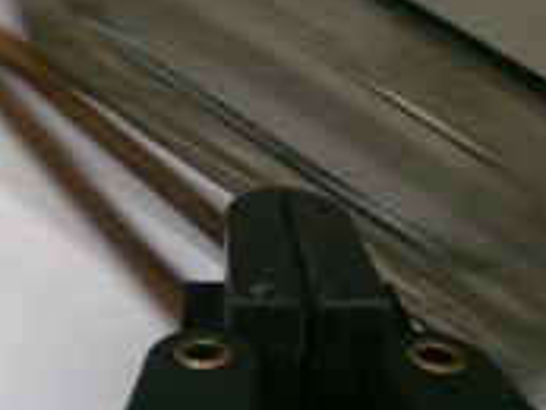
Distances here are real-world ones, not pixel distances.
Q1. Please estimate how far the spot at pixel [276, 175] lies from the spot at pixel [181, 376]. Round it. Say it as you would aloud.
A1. Three inches.

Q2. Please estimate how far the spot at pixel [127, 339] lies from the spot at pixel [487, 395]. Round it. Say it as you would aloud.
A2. Four inches.

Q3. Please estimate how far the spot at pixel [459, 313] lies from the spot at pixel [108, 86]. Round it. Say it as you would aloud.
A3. Three inches.

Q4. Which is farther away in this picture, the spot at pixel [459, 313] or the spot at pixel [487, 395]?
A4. The spot at pixel [459, 313].

